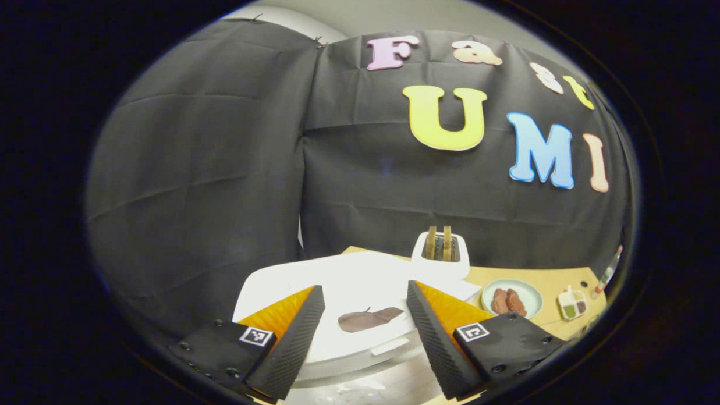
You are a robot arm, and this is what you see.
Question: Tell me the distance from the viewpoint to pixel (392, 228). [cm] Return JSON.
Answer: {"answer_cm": 76.6}

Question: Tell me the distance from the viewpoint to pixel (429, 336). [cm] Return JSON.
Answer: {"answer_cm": 7.3}

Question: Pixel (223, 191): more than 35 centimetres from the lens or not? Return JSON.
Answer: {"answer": true}

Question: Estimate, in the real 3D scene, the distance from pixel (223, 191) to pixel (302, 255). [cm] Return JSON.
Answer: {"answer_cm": 61.9}

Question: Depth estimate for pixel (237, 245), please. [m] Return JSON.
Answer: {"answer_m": 0.656}

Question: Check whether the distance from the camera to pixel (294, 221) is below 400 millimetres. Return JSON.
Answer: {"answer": false}

